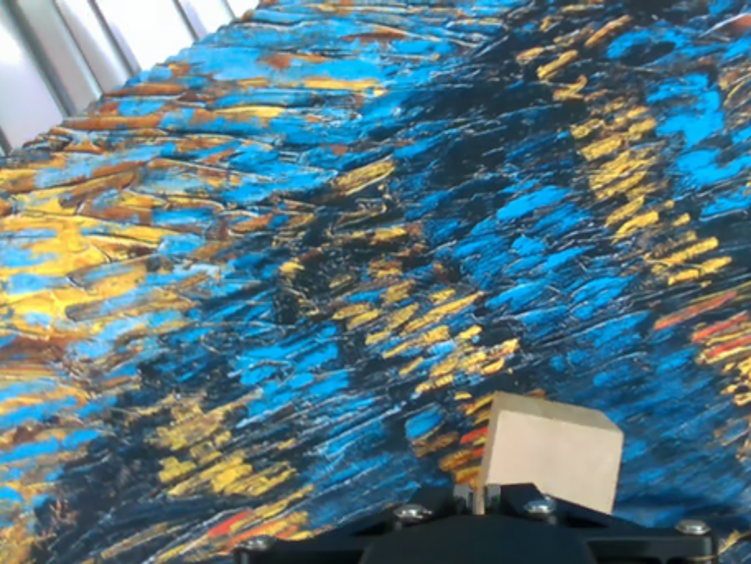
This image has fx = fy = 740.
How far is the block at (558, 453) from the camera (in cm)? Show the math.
Real size ≈ 6.2 cm
Edge pixels: (488, 439), (619, 465)
Size in the image = √((619 − 488)² + (465 − 439)²) = 134 px
Depth = focal length × real size / size in the image = 740 × 6.2 / 134 = 34.2 cm
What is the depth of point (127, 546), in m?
0.40
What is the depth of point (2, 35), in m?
0.39
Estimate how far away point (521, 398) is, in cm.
39.4
